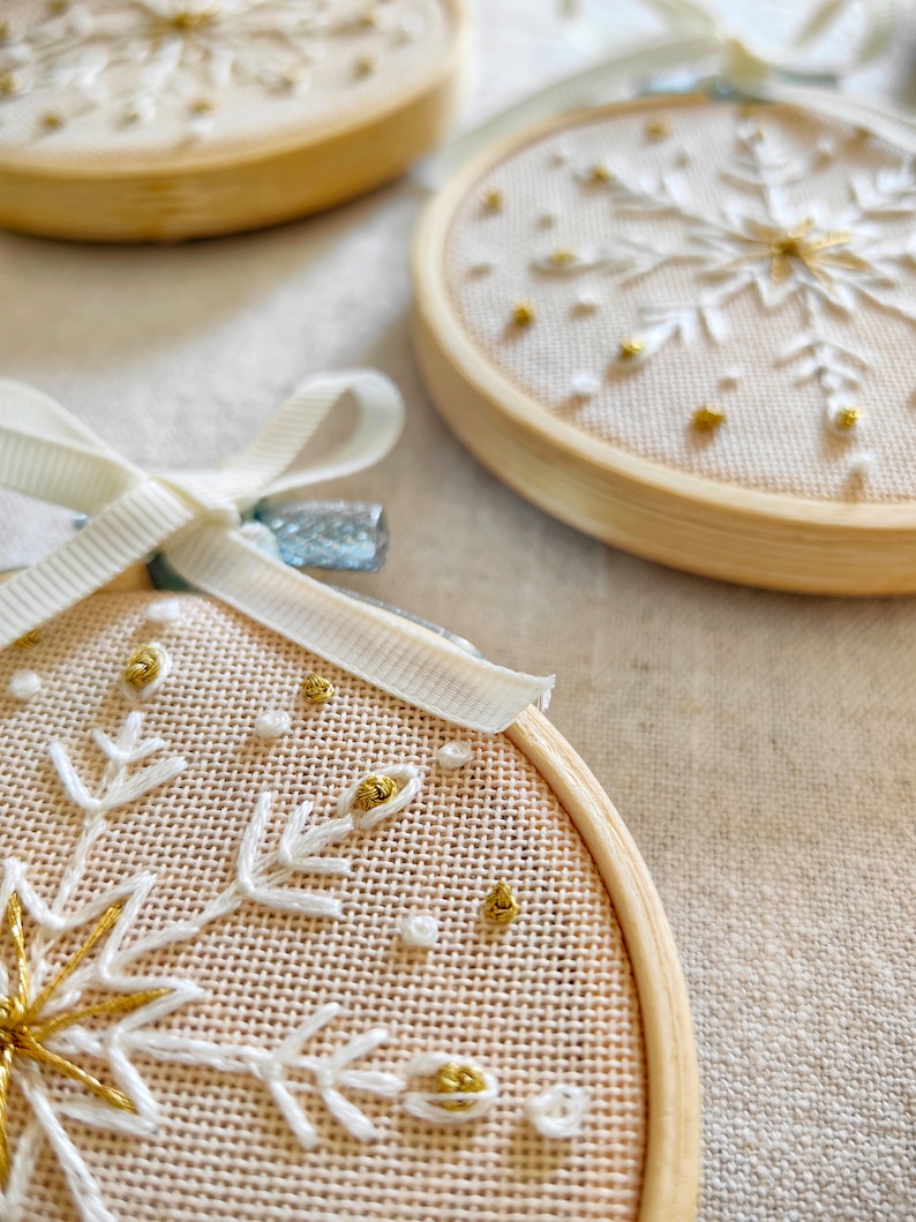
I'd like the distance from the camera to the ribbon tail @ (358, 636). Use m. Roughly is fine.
0.13 m.
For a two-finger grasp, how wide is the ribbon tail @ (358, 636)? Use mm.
6 mm.
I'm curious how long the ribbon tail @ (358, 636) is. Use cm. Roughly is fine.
3 cm.
